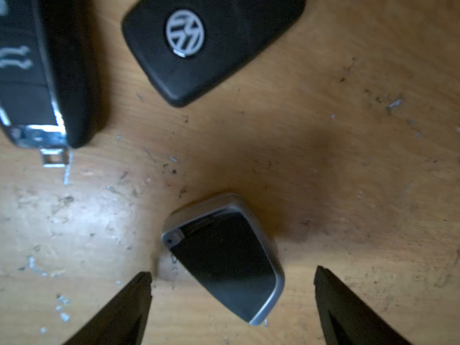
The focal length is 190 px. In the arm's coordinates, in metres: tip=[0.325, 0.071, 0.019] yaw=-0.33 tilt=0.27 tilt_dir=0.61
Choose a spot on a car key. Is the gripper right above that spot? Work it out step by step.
Car key: at (224, 259)
Spot straight below the gripper: (229, 279)
Error right in the image: about -0.003 m
Error up in the image: about 0.012 m
Image right, in the arm's axes = (cos(yaw), sin(yaw)) = (cos(-0.33), sin(-0.33)) = (0.946, -0.324)
Image up, in the arm's axes = (-sin(yaw), cos(yaw)) = (0.324, 0.946)
Move = error right * image right + error up * image up = -0.003 * (0.946, -0.324) + 0.012 * (0.324, 0.946) = (0.001, 0.012) m
New position = tip + move = (0.325, 0.071) + (0.001, 0.012) = (0.326, 0.083) m
Distance to move = sqrt(0.001^2 + 0.012^2) = 0.012 m
Lined up (within 0.02 m)? 0.012 < 0.02, so yes
